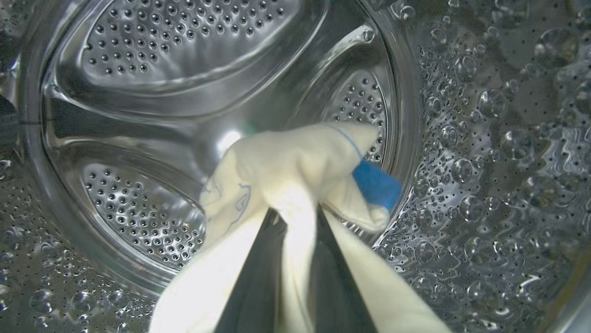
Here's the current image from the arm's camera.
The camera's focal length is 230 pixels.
How far does the point at (386, 160) lie from the point of view of this shot, in millimeters?
322
